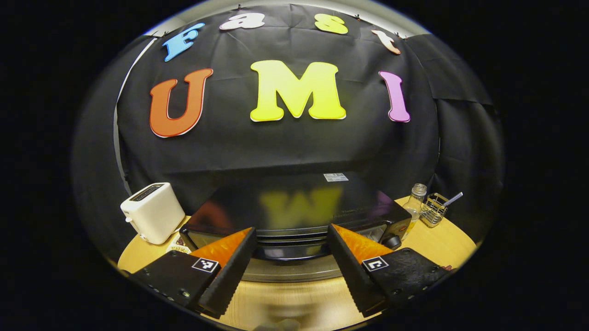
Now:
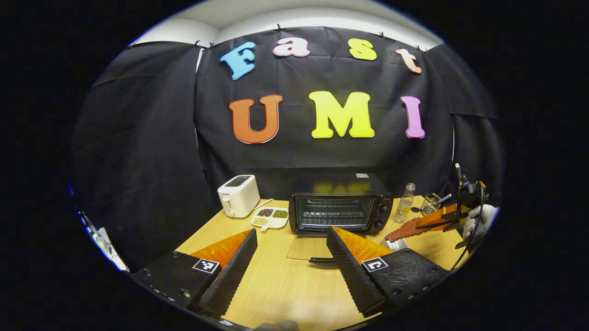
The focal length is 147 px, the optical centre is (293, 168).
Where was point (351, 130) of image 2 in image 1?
[312, 109]
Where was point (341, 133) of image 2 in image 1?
[297, 113]
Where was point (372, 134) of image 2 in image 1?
[342, 115]
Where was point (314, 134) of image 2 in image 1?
[253, 116]
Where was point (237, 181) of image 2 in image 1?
[147, 193]
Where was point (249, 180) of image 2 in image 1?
[158, 192]
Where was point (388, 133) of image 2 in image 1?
[365, 114]
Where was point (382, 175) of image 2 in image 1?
[362, 173]
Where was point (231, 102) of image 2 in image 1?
[153, 86]
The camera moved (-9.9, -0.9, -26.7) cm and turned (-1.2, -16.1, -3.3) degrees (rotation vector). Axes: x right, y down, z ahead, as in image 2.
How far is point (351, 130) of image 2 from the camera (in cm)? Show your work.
Same point in image 1: (312, 109)
Lens distortion: too large to triangulate
Depth: about 68.9 cm
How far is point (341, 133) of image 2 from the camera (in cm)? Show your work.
Same point in image 1: (297, 113)
Lens distortion: too large to triangulate
Depth: about 70.3 cm
